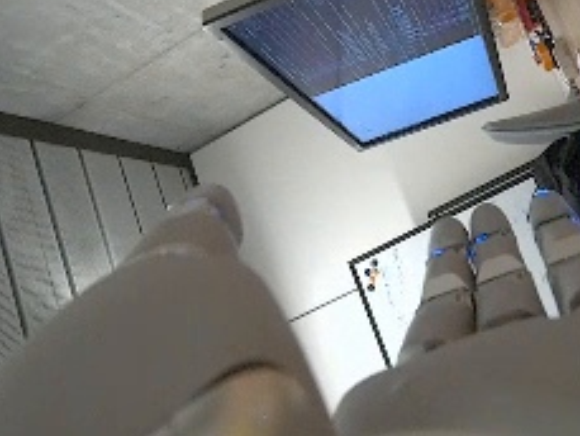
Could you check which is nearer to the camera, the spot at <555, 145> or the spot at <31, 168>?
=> The spot at <555, 145>
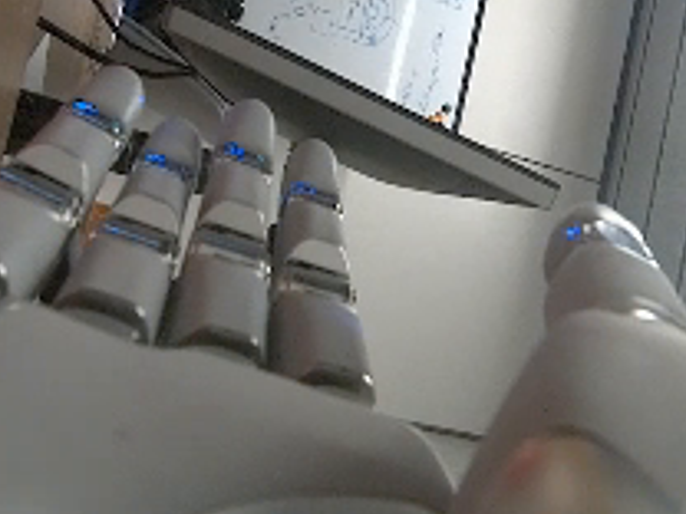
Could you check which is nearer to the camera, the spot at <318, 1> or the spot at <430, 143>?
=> The spot at <430, 143>
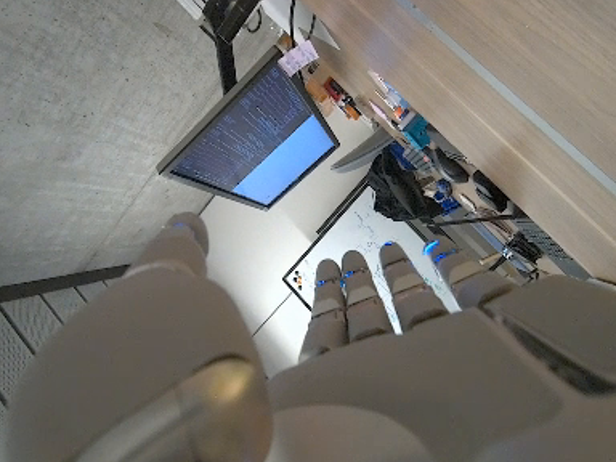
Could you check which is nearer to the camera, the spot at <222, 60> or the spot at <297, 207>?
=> The spot at <222, 60>
